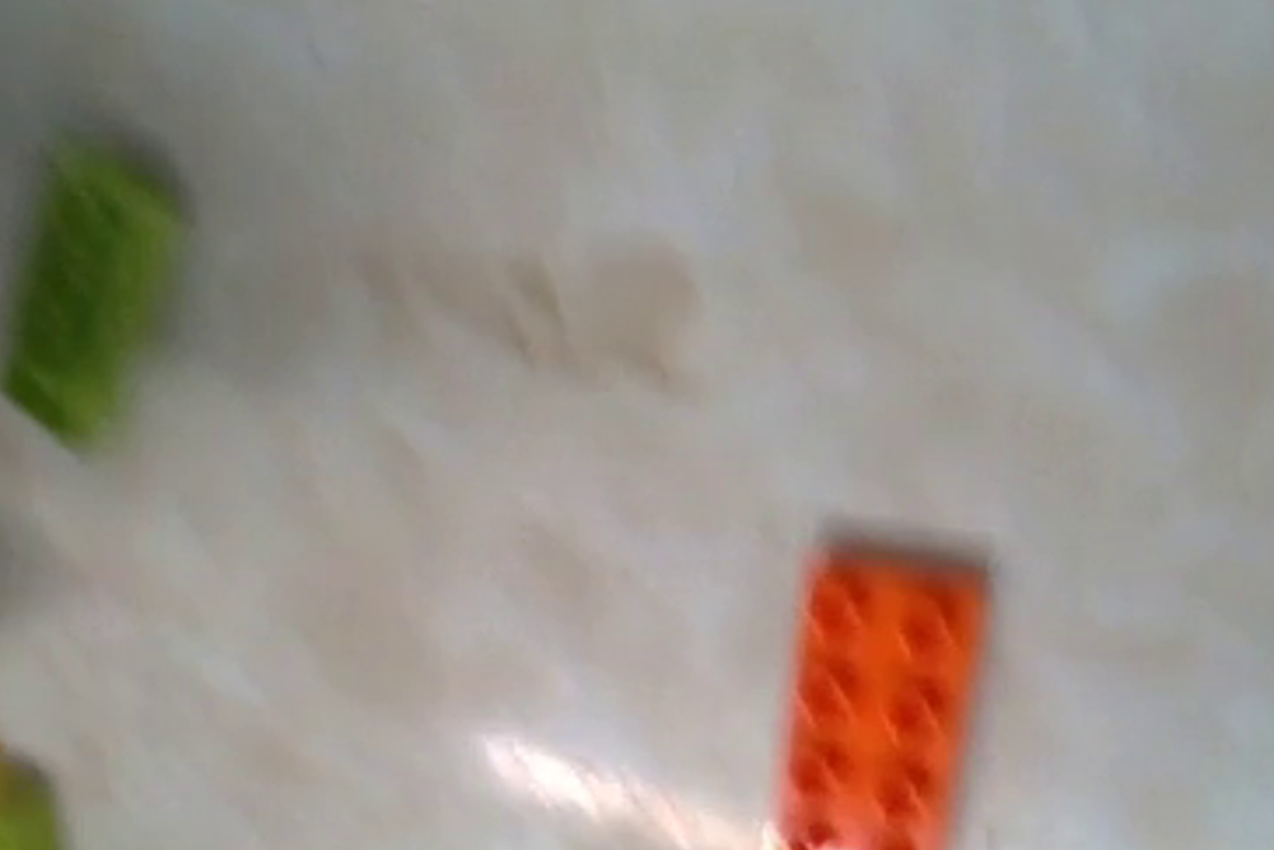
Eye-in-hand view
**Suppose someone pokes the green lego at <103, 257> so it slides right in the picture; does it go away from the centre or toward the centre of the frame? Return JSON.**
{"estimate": "toward the centre"}

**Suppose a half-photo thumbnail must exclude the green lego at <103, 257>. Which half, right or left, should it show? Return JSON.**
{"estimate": "right"}

